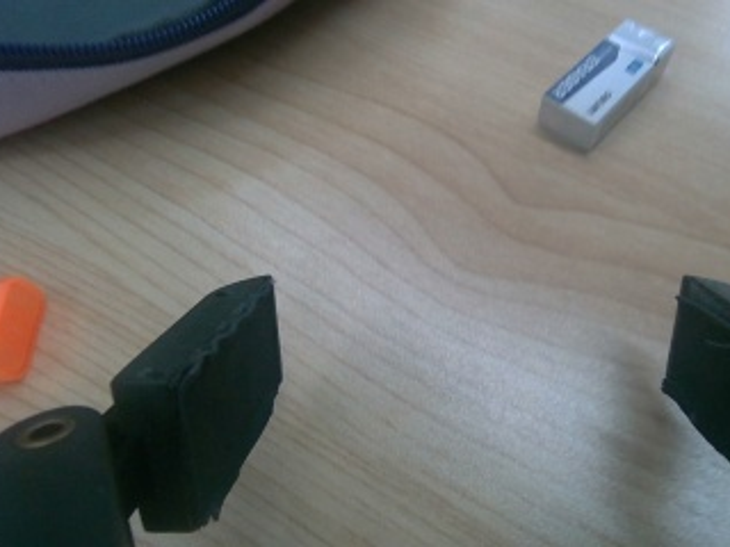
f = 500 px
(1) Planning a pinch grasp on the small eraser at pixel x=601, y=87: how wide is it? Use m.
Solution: Around 0.02 meters
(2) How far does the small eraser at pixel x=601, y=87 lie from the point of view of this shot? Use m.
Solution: Around 0.13 meters
